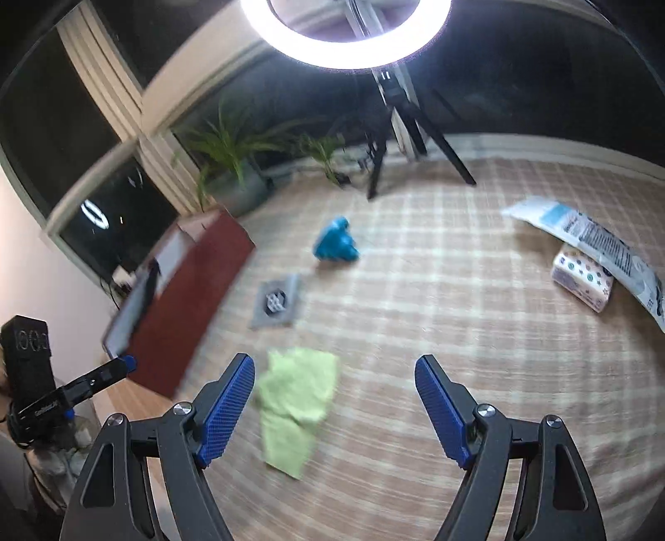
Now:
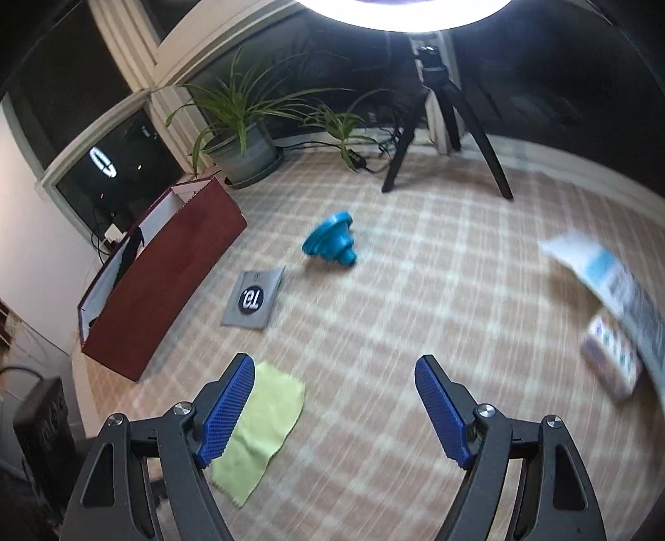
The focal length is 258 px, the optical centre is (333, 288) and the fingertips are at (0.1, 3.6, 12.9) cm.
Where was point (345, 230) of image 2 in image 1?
[345, 231]
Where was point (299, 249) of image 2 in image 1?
[308, 255]
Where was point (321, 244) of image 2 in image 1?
[327, 246]
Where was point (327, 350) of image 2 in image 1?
[349, 326]
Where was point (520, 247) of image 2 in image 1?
[488, 219]
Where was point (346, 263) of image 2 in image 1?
[350, 258]
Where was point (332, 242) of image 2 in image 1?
[336, 243]
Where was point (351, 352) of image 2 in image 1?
[369, 323]
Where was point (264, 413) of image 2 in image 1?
[306, 388]
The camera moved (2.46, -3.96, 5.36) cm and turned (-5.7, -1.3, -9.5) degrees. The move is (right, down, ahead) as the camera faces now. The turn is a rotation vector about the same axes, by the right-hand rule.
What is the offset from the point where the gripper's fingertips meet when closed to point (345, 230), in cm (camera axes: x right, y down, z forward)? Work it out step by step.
Match in image 1: (345, 231)
Lens distortion: small
With the camera's turn undone = (345, 231) rotated by (5.7, 1.3, 9.5) degrees = (363, 207)
Disparity in y = 207 − 230 = -23 px
Pixels from centre = 207 − 288 = -81 px
Depth = (focal length × move down − pixels from centre × move ahead) / disparity = (258 × (-3.96) − (-81) × 5.36) / (-23) = (-1021.68 − (-434.16)) / (-23) = -587.52 / (-23) = 25.5 cm
Right of the camera ≈ 1.2 cm
Down from the camera ≈ -5.9 cm
Offset = (right, down, depth) − fingertips = (1.2, -5.9, 25.5) − (0.1, 3.6, 12.9) = (1.1, -9.5, 12.6) cm
Between the fingers? no
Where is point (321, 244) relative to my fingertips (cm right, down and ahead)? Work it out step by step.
Match in image 1: (327, 246)
Lens distortion: small
With the camera's turn undone = (327, 246) rotated by (5.7, 1.3, 9.5) degrees = (342, 219)
Disparity in y = 219 − 244 = -25 px
Pixels from centre = 219 − 288 = -69 px
Depth = (focal length × move down − pixels from centre × move ahead) / disparity = (258 × (-3.96) − (-69) × 5.36) / (-25) = (-1021.68 − (-369.84)) / (-25) = -651.84 / (-25) = 26.1 cm
Right of the camera = (x − centre x) × depth / focal length = (321 − 333) × 26.1 / 258 = -1.2 cm
Down from the camera = (y − centre y) × depth / focal length = (244 − 288) × 26.1 / 258 = -4.5 cm
Offset = (right, down, depth) − fingertips = (-1.2, -4.5, 26.1) − (0.1, 3.6, 12.9) = (-1.3, -8.1, 13.2) cm
Between the fingers? no
